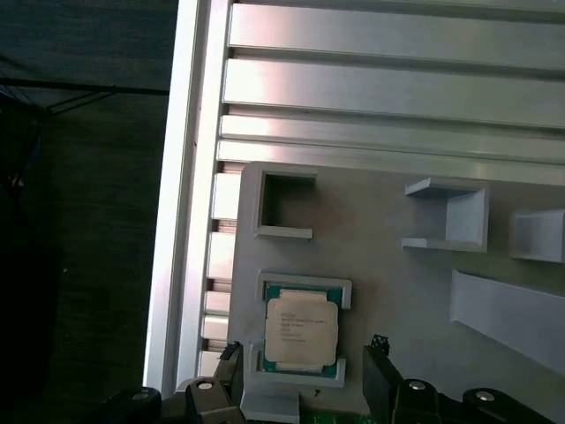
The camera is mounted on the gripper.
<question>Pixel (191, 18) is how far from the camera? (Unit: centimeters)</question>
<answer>Roughly 24.0 centimeters.</answer>
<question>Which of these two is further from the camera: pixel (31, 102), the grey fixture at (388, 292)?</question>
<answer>Pixel (31, 102).</answer>
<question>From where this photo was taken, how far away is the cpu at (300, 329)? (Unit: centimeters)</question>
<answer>Roughly 21.0 centimeters.</answer>
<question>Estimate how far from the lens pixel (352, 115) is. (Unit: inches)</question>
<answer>Roughly 9.3 inches.</answer>
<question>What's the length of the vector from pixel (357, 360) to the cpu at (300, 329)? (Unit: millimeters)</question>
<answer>Roughly 47 millimeters.</answer>
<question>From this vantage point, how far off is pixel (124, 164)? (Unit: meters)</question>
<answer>Roughly 1.098 meters.</answer>
